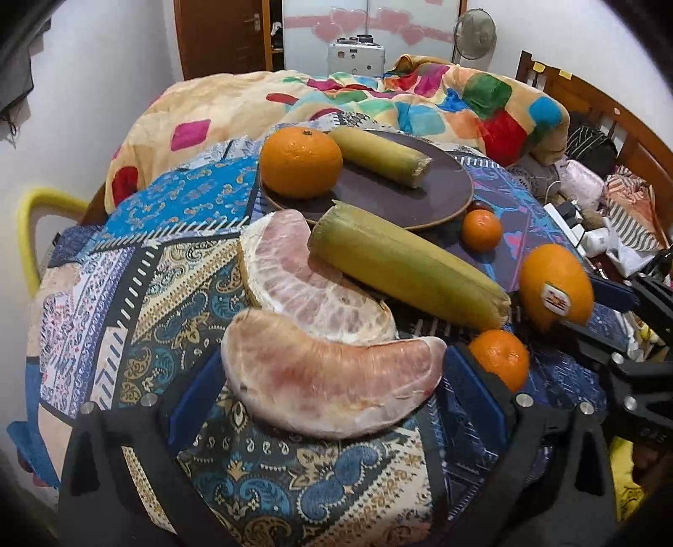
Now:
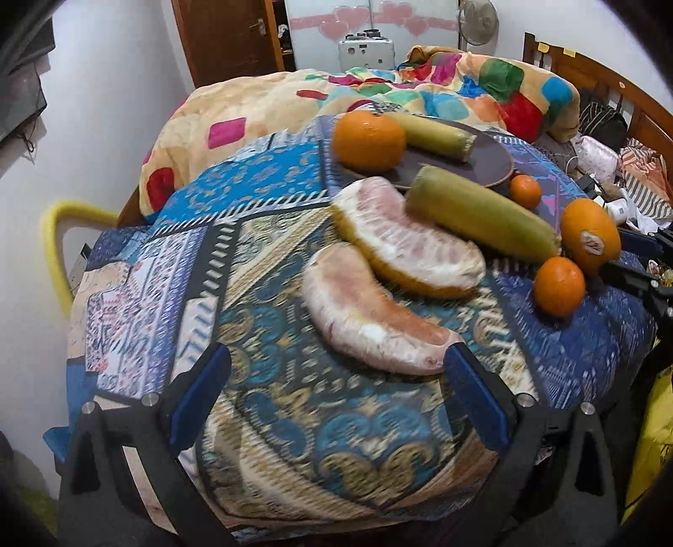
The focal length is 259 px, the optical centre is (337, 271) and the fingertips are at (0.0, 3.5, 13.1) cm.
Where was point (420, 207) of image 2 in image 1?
[325, 255]
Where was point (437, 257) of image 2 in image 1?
[331, 322]
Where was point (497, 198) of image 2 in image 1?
[424, 248]
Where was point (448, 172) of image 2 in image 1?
[365, 212]
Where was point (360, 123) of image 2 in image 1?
[285, 142]
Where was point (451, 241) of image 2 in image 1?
[356, 301]
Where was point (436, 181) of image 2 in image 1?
[342, 227]
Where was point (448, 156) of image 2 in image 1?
[396, 181]
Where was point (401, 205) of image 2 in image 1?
[307, 249]
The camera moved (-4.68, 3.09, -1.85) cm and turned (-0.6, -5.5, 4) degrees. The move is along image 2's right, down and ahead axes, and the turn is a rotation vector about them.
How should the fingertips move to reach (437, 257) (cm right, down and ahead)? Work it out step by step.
Same point in image 1: (331, 322)
Lens distortion: small
Corrected for the turn = (331, 322) rotated by (0.6, 5.5, -4) degrees = (359, 319)
Parallax in x = 359 − 437 = -78 px
Pixels from centre = 359 − 337 = 22 px
Depth = (focal length × move right − pixels from centre × move ahead) / parallax = (259 × (-4.68) − 22 × (-1.85)) / (-78) = (-1212.12 − (-40.7)) / (-78) = -1171.42 / (-78) = 15.0 cm
Right of the camera ≈ 6.1 cm
Down from the camera ≈ -0.9 cm
From the fingertips = (right, down, depth) − fingertips = (6.1, -0.9, 15.0) − (0.0, 3.5, 13.1) = (6.1, -4.4, 1.9) cm
Would closing now pinch that exact spot? no
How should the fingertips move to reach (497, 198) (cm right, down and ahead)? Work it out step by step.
Same point in image 1: (424, 248)
Lens distortion: too large to triangulate
Depth by eye ≈ 13.6 cm
Right of the camera ≈ 10.1 cm
Down from the camera ≈ -4.6 cm
From the fingertips = (right, down, depth) − fingertips = (10.1, -4.6, 13.6) − (0.0, 3.5, 13.1) = (10.1, -8.1, 0.5) cm
Would closing now pinch that exact spot? no
